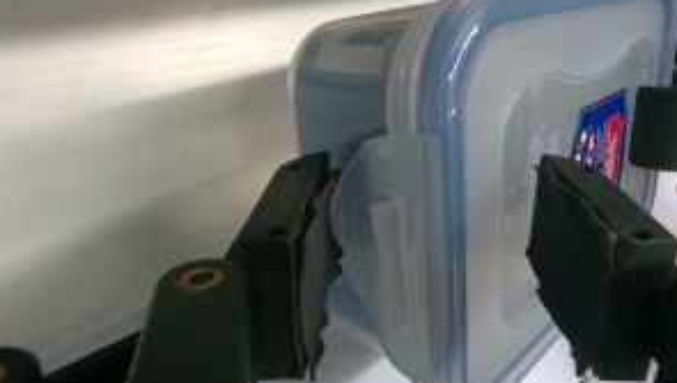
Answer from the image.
### The container at (x=522, y=168) and the spot at (x=662, y=136): how much farther off is the second one? Measure in centimetres. Digits only.
3.2

### Distance of the spot at (x=662, y=136) relative to the container at (x=522, y=168)? Measure in centimetres. Digits only.
6.3

### Guess how far the spot at (x=547, y=17) is from the lens. Measure in centimetres. Digits only.
9.4

### What's the depth of the spot at (x=271, y=317) in this frame? Measure in centimetres. Digits only.
7.9

### Depth reading at the spot at (x=666, y=303)? Measure in centimetres. Digits only.
6.7

### From this vantage point, how far off is the spot at (x=294, y=322)? Measure in centimetres. Digits only.
7.9

